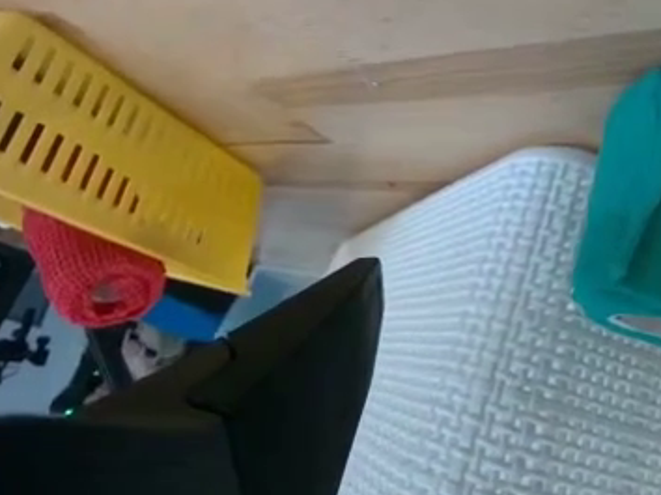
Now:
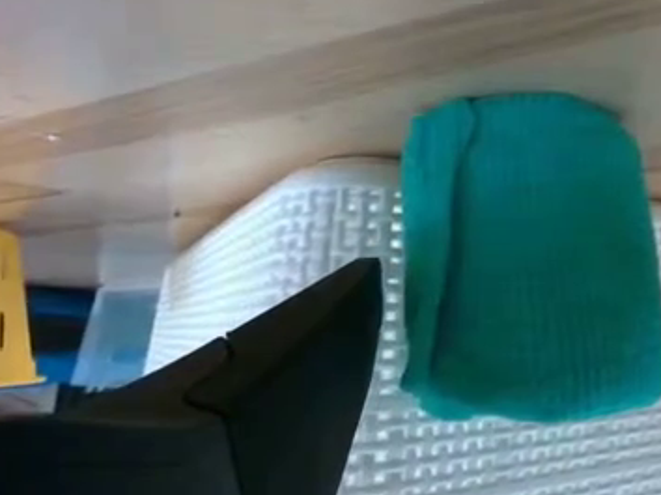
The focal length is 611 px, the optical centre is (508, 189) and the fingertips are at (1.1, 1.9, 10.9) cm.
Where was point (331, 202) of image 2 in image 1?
[553, 171]
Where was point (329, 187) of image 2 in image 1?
[553, 160]
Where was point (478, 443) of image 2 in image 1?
[626, 388]
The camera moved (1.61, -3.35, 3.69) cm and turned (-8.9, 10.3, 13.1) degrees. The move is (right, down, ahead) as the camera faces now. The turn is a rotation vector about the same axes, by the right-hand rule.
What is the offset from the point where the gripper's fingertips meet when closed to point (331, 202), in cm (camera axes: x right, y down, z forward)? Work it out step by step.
Match in image 1: (553, 171)
Lens distortion: small
Without the rotation = (553, 171) rotated by (8.9, -10.3, -13.1) degrees = (427, 78)
Parallax in y = 78 - 202 = -124 px
Pixels from centre = 78 - 189 = -111 px
Depth = (focal length * move down - pixels from centre * move ahead) / parallax = (611 * (-3.35) - (-111) * 3.69) / (-124) = (-2046.85 - (-409.59)) / (-124) = -1637.26 / (-124) = 13.2 cm
Right of the camera = (x - centre x) * depth / focal length = (331 - 508) * 13.2 / 611 = -3.8 cm
Down from the camera = (y - centre y) * depth / focal length = (202 - 189) * 13.2 / 611 = 0.3 cm
From the fingertips = (right, down, depth) - fingertips = (-3.8, 0.3, 13.2) - (1.1, 1.9, 10.9) = (-4.9, -1.6, 2.3) cm
Between the fingers? no
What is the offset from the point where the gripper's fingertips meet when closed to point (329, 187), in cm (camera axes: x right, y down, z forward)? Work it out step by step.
Match in image 1: (553, 160)
Lens distortion: small
Without the rotation = (553, 160) rotated by (8.9, -10.3, -13.1) degrees = (424, 67)
Parallax in y = 67 - 187 = -120 px
Pixels from centre = 67 - 189 = -122 px
Depth = (focal length * move down - pixels from centre * move ahead) / parallax = (611 * (-3.35) - (-122) * 3.69) / (-120) = (-2046.85 - (-450.18)) / (-120) = -1596.67 / (-120) = 13.3 cm
Right of the camera = (x - centre x) * depth / focal length = (329 - 508) * 13.3 / 611 = -3.9 cm
Down from the camera = (y - centre y) * depth / focal length = (187 - 189) * 13.3 / 611 = 0.0 cm
From the fingertips = (right, down, depth) - fingertips = (-3.9, 0.0, 13.3) - (1.1, 1.9, 10.9) = (-5.0, -1.9, 2.4) cm
Between the fingers? no
